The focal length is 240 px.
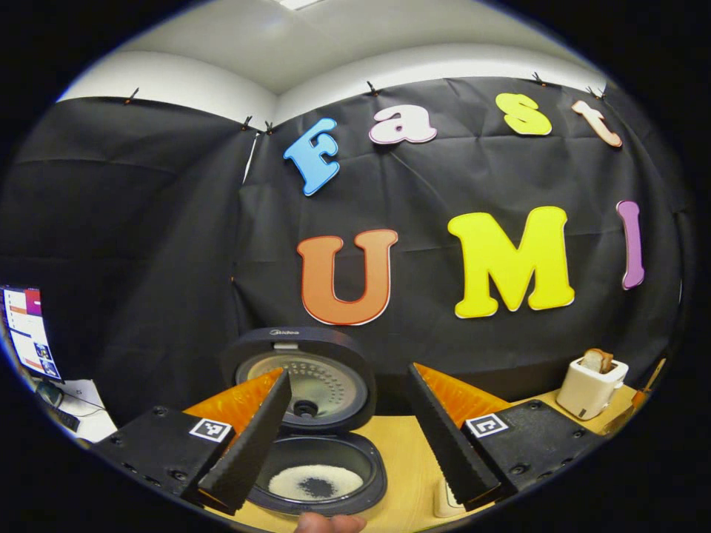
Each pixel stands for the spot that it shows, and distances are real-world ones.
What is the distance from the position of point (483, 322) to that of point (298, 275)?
0.566m

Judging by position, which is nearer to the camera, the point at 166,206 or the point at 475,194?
the point at 475,194

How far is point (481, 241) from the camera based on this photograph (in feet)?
1.704

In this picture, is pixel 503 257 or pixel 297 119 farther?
pixel 297 119

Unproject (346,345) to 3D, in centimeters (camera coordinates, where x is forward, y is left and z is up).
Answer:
(25.0, 1.0, -10.0)

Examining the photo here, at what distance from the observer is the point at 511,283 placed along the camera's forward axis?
1.577 feet

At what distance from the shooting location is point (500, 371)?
18.66 inches

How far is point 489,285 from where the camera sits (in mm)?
510

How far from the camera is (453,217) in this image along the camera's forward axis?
1.828 ft

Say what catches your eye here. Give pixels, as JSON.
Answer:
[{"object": "open rice cooker", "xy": [315, 474]}]

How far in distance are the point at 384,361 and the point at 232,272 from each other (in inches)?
24.62

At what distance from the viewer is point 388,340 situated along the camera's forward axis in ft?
1.954

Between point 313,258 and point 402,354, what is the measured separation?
0.415m

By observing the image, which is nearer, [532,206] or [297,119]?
[532,206]

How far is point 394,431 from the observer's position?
481mm

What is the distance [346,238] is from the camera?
0.701m

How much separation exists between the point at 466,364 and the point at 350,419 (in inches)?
14.37

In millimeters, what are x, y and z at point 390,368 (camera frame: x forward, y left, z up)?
(578, -96, -313)
